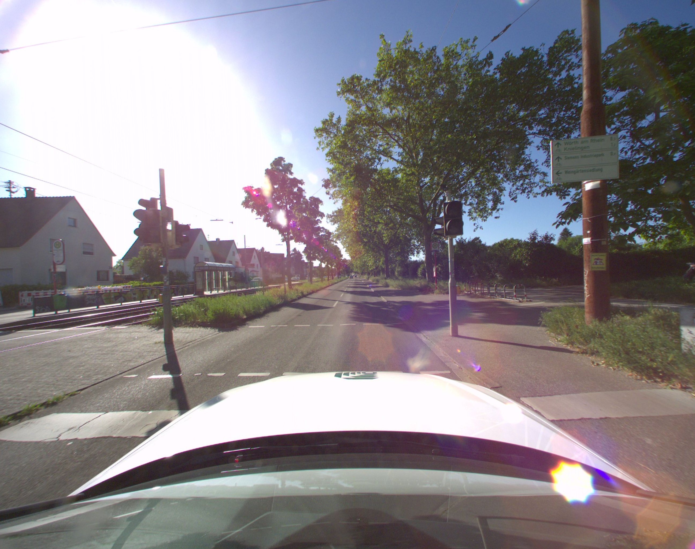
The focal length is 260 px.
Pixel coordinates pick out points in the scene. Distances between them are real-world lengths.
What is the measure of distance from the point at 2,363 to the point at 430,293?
634 inches

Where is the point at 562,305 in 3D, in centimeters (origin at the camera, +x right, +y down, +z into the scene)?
(453, 70, 560)

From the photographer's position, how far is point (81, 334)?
22.6 ft

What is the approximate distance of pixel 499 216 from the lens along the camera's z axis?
16.6 meters

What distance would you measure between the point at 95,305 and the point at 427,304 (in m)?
17.8

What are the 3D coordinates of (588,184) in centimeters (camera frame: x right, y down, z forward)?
(422, -156, 464)

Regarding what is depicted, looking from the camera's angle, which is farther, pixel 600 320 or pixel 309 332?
pixel 309 332

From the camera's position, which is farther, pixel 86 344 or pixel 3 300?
pixel 3 300

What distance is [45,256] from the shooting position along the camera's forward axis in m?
25.7

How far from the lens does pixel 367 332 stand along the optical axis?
6.81 metres

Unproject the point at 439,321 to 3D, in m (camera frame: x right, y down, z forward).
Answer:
(2.61, 1.44, 7.75)

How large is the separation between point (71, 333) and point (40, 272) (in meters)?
29.0

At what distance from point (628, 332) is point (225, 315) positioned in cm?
913

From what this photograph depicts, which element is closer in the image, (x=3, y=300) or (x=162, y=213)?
(x=162, y=213)

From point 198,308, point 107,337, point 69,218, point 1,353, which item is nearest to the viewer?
point 1,353

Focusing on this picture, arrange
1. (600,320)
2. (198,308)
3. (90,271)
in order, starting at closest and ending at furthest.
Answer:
(600,320) → (198,308) → (90,271)

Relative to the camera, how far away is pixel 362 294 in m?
19.9

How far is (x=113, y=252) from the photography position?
33.1 meters

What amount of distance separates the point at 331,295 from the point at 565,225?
47.2ft

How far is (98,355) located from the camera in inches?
202

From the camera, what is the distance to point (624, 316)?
436 cm

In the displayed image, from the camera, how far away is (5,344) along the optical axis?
601 cm

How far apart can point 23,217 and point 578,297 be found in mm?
45829
